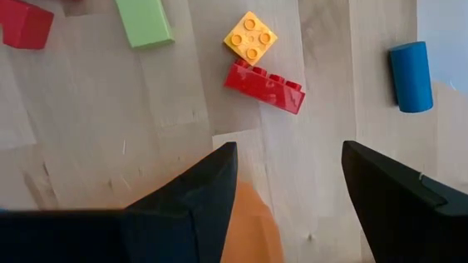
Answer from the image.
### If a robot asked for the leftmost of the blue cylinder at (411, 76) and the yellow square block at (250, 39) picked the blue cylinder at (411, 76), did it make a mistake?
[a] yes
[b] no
[a]

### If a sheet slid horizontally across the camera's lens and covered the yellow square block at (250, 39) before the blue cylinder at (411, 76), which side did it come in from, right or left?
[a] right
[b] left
[b]

